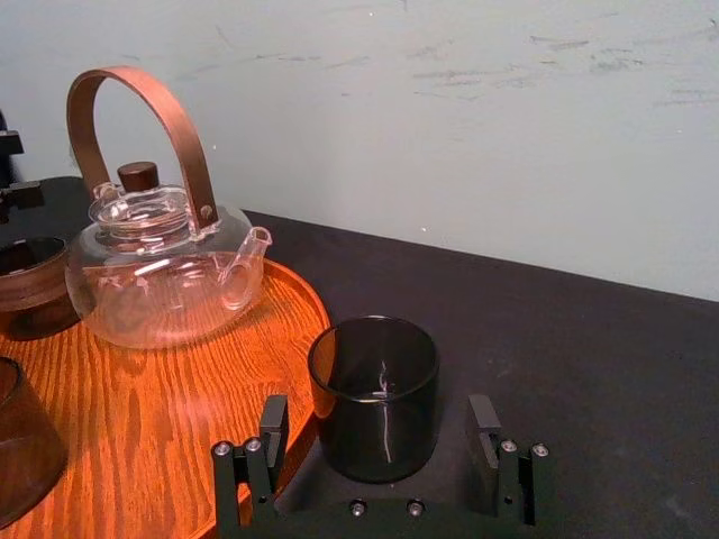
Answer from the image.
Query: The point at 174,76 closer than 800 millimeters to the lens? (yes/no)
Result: Yes.
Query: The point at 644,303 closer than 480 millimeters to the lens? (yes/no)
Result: Yes.
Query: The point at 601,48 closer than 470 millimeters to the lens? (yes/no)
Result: Yes.
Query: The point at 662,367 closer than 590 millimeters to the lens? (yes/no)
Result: Yes.
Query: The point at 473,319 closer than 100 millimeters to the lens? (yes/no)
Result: No.
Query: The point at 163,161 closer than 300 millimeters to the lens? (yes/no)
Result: No.
